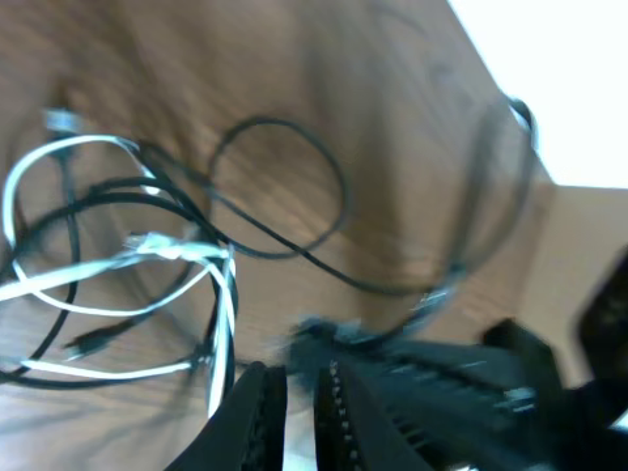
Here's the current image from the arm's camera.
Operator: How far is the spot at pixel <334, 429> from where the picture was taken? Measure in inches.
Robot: roughly 3.0 in
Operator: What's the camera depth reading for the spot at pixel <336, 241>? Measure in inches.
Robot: roughly 18.1 in
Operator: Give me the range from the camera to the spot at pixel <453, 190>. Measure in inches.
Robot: roughly 24.4 in
